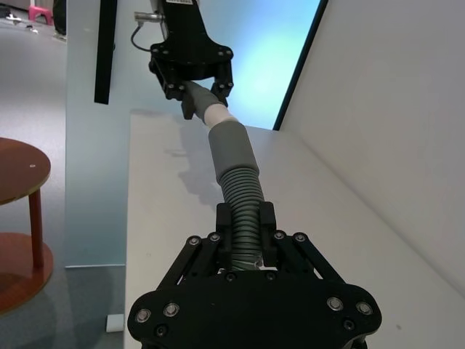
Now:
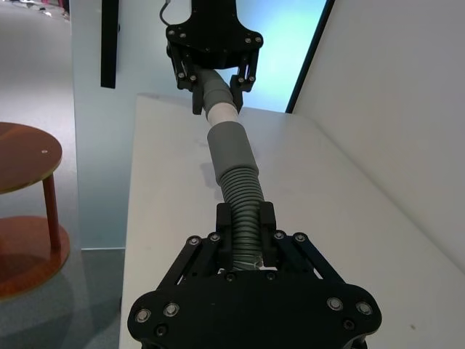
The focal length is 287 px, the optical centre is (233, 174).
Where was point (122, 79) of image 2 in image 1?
[116, 96]
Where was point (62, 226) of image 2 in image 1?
[46, 243]
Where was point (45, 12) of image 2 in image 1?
[32, 30]
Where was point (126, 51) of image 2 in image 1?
[119, 69]
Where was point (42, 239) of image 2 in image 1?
[25, 257]
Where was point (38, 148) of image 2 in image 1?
[26, 163]
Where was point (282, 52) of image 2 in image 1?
[270, 73]
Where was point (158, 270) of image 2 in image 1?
[155, 275]
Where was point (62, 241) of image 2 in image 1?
[45, 259]
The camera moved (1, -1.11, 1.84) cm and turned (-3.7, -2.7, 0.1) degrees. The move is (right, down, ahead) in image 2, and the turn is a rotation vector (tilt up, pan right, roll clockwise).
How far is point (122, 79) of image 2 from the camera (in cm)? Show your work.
Match in image 1: (116, 96)
Lens distortion: small
With the camera's turn undone = (116, 96) rotated by (3.7, 2.7, -0.1) degrees = (129, 78)
Shift in x = 129 − 122 = 7 px, too small to triangulate
Depth by eye ≈ 77.5 cm
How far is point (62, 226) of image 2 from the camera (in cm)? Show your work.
Match in image 1: (46, 243)
Lens distortion: small
With the camera's turn undone = (46, 243) rotated by (3.7, 2.7, -0.1) degrees = (67, 222)
Shift in x = 67 − 62 = 5 px, too small to triangulate
Depth by eye ≈ 122.1 cm
